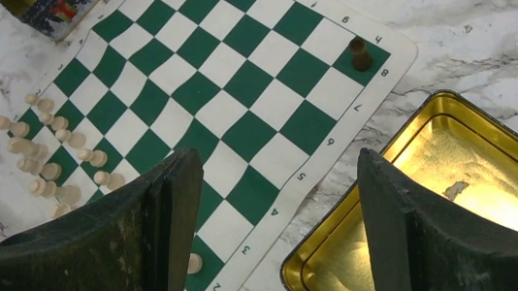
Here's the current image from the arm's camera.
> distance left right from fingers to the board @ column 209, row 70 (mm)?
left: 75
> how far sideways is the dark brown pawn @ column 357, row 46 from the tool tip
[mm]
right: 59
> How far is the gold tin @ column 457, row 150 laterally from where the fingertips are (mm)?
right: 128
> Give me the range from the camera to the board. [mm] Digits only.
410
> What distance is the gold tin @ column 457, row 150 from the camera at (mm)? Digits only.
313
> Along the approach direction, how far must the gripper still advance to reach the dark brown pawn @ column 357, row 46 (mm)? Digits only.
175
